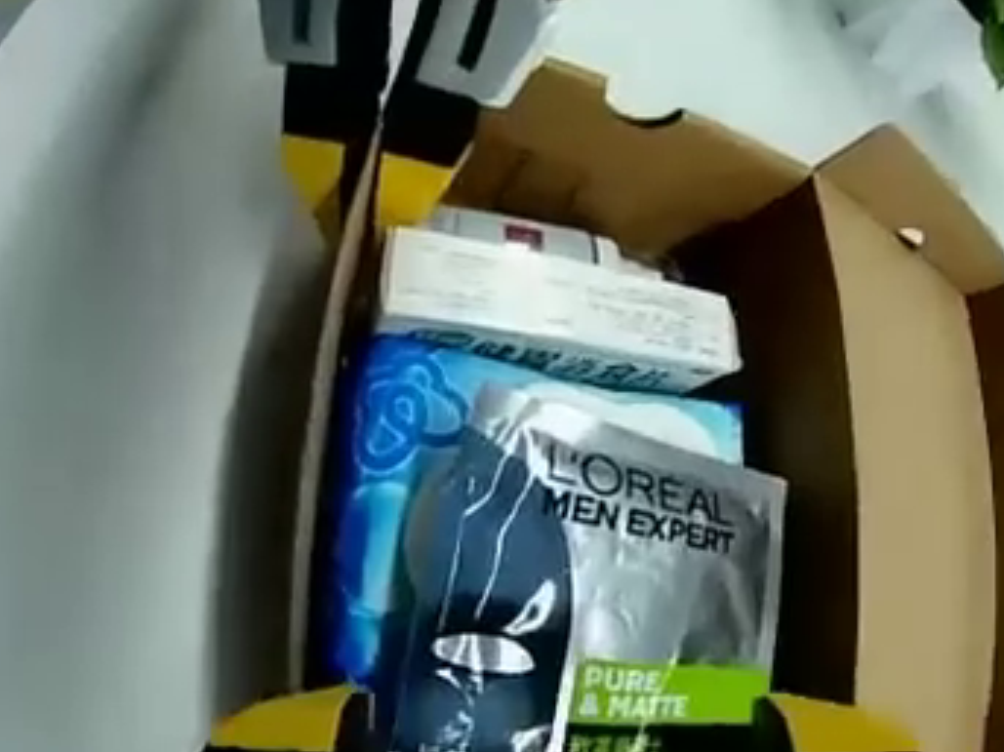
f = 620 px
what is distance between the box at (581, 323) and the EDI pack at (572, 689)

11.4 cm

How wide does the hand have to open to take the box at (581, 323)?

3.9 cm

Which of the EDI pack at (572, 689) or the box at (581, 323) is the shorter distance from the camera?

The EDI pack

